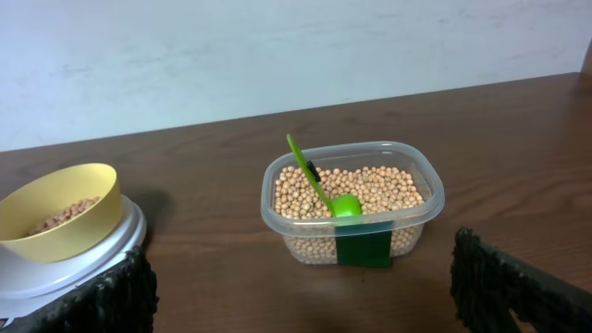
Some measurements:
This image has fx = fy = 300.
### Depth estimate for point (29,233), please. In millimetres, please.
Maybe 312 millimetres.

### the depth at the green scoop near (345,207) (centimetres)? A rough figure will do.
Depth: 27 centimetres.

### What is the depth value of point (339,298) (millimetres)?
It's roughly 257 millimetres from the lens.

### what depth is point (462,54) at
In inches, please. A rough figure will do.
Point (462,54) sits about 22 inches away.

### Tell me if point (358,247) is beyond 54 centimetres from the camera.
no

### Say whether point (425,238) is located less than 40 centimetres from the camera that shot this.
yes

